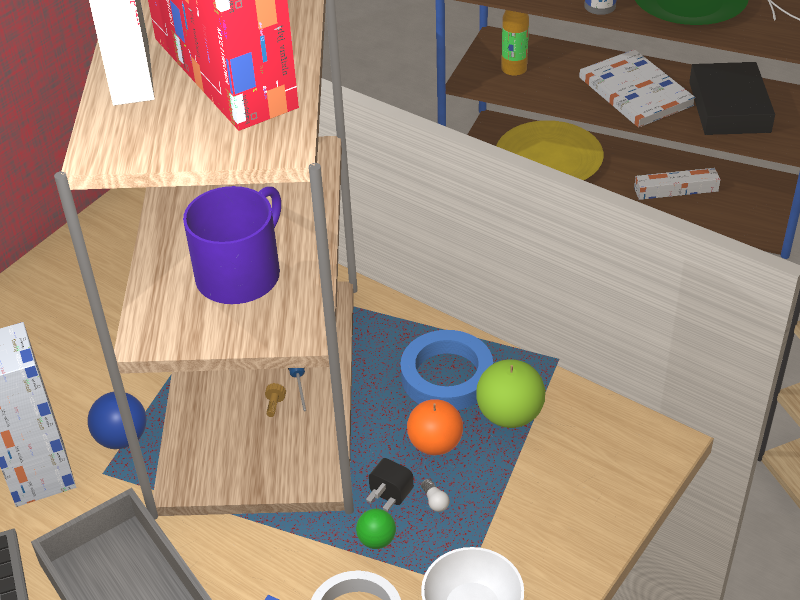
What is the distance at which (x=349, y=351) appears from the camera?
1608mm

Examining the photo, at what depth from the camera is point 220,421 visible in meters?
1.534

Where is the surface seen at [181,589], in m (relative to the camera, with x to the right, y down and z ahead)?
(-0.230, 0.305, 1.387)

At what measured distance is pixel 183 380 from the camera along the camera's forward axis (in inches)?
62.30

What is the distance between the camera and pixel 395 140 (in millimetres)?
1777

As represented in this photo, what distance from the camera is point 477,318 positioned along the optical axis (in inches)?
75.03

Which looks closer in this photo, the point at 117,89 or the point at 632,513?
the point at 117,89

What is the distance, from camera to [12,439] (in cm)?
140.5

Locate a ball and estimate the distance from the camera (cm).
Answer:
(111, 423), 148.5 cm

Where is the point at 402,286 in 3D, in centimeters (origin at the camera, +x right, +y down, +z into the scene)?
(0.4, -2.0, 196.7)

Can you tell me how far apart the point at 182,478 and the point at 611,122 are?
172.0 centimetres

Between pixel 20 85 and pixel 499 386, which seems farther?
pixel 20 85

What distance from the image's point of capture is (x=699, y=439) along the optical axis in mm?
1512

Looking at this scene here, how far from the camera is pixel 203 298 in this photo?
134.5 cm

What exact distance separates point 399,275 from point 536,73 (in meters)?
1.258

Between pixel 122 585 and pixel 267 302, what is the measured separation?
0.344 meters

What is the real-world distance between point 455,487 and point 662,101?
168.4 centimetres
